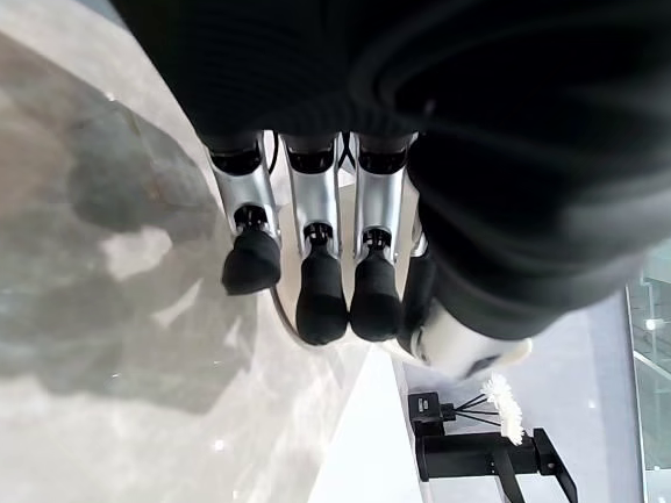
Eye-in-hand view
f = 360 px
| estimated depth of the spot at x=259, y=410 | 0.186m. |
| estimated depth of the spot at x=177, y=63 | 0.074m. |
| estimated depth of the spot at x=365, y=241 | 0.148m. |
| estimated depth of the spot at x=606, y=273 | 0.064m. |
